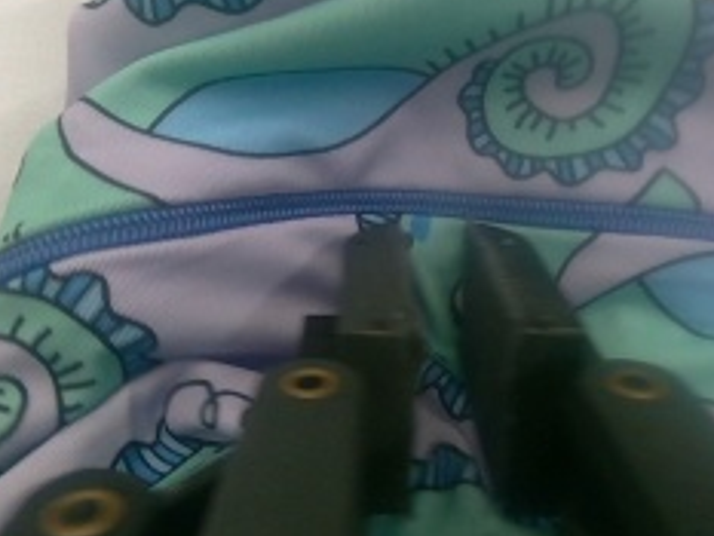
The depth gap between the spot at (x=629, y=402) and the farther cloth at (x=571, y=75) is 3.2 centimetres.
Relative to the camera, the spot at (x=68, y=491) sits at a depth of 6.1 centimetres.
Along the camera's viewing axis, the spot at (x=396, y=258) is 9.2 centimetres out.
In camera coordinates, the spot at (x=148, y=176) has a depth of 9.1 centimetres.
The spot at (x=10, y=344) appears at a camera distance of 8.3 centimetres.
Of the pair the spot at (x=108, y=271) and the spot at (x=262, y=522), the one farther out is the spot at (x=108, y=271).
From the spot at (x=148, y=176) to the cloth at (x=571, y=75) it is 6.3 centimetres.
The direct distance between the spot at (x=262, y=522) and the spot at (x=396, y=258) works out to 4.6 centimetres.
